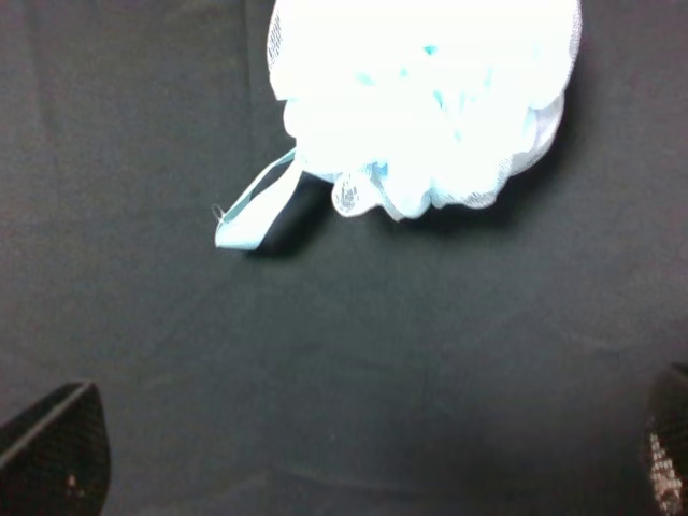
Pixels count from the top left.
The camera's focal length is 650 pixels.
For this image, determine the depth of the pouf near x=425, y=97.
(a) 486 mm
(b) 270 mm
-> b
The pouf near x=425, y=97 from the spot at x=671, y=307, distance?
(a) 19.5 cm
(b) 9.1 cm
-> a
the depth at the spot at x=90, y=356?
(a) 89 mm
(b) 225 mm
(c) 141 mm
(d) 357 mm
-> d
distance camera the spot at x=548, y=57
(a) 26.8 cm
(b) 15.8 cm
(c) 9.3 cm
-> a
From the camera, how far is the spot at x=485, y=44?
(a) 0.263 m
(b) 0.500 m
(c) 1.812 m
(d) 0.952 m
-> a
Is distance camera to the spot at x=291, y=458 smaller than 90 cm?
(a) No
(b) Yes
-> b
